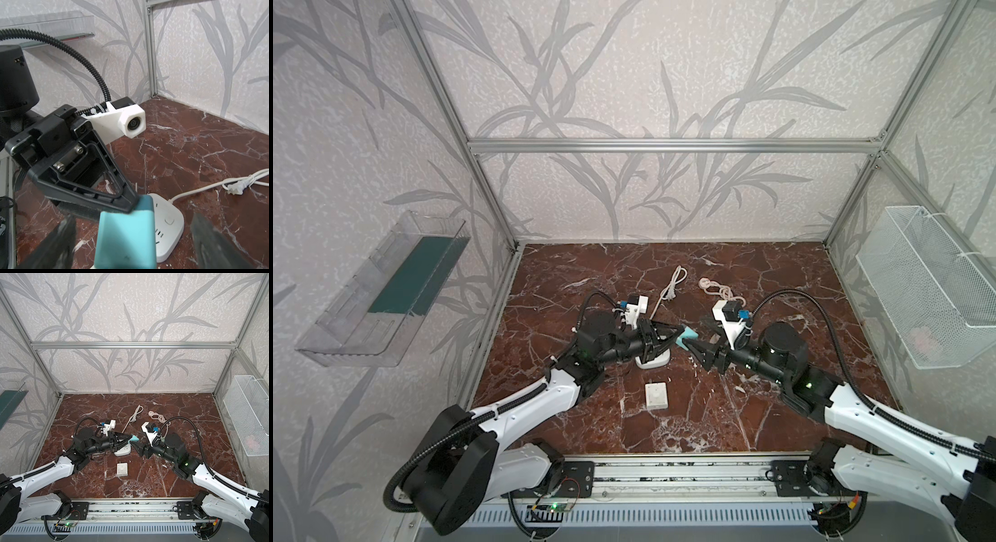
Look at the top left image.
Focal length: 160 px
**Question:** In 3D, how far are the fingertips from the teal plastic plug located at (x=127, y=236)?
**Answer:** Approximately 19 mm.

